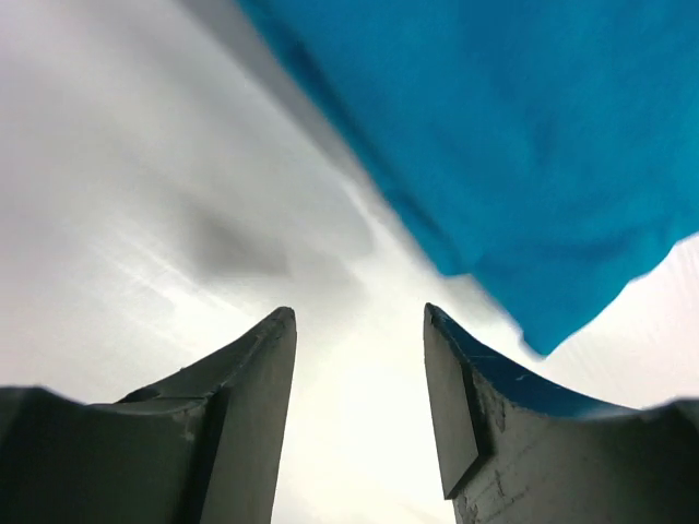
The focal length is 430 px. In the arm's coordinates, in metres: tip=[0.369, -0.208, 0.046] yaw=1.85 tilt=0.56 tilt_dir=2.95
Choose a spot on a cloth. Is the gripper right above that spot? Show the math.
Cloth: pixel (525, 130)
Going straight down, the gripper lands at: (341, 287)
Gap right in the image ≈ 0.074 m
Gap up in the image ≈ 0.059 m
Image right, in the arm's axes = (cos(yaw), sin(yaw)) = (cos(1.85), sin(1.85)) = (-0.276, 0.961)
Image up, in the arm's axes = (-sin(yaw), cos(yaw)) = (-0.961, -0.276)
Move = gap right · image right + gap up · image up = 0.074 · (-0.276, 0.961) + 0.059 · (-0.961, -0.276) = (-0.077, 0.055) m
New position = tip + move = (0.369, -0.208) + (-0.077, 0.055) = (0.292, -0.153) m
Length of the move = √((-0.077)² + 0.055²) = 0.095 m
Lined up (within 0.02 m)? 0.095 ≥ 0.02, so no
